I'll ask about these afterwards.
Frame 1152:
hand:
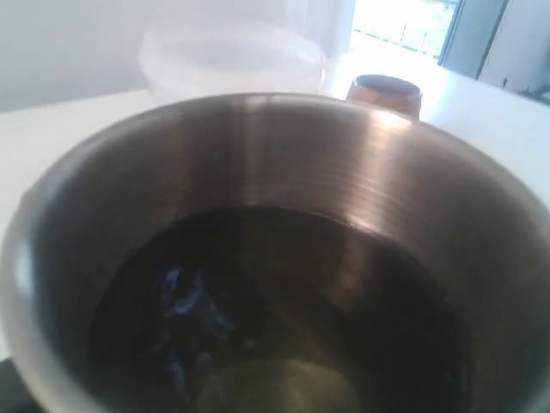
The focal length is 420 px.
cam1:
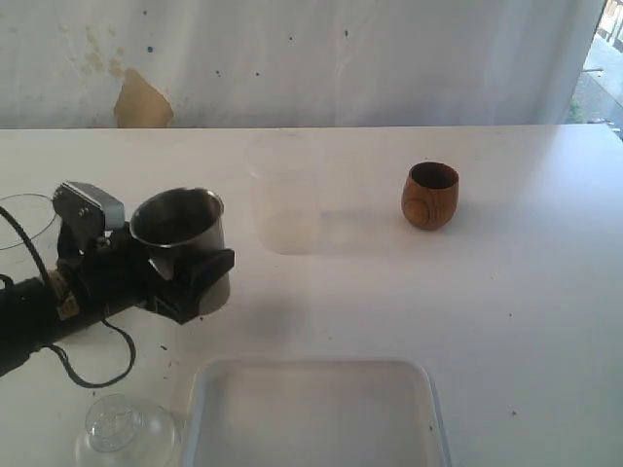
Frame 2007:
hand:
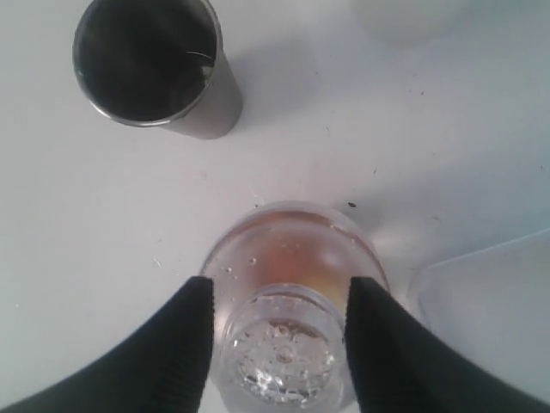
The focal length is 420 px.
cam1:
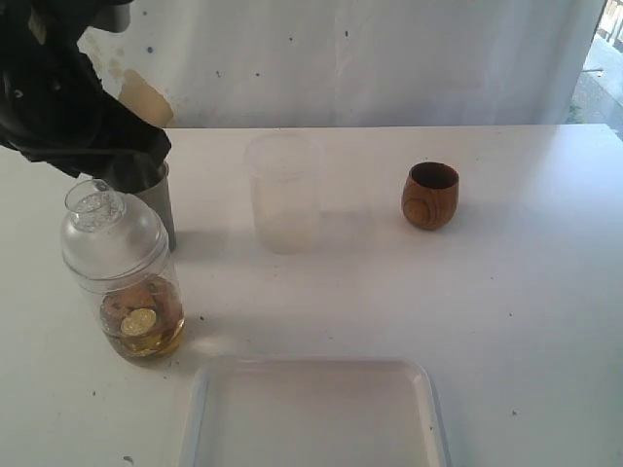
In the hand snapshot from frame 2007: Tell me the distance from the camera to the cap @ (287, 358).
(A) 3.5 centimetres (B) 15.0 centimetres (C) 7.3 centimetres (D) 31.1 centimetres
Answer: B
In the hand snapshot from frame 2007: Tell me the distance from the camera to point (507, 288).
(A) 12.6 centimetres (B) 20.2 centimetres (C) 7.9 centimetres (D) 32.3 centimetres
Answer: D
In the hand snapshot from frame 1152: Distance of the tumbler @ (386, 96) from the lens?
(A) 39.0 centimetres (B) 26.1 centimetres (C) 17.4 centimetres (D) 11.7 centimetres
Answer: A
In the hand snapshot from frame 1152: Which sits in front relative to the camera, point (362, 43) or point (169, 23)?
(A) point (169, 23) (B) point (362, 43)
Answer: A
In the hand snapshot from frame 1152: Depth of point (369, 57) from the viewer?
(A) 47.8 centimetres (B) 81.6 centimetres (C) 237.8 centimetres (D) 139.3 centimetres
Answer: B
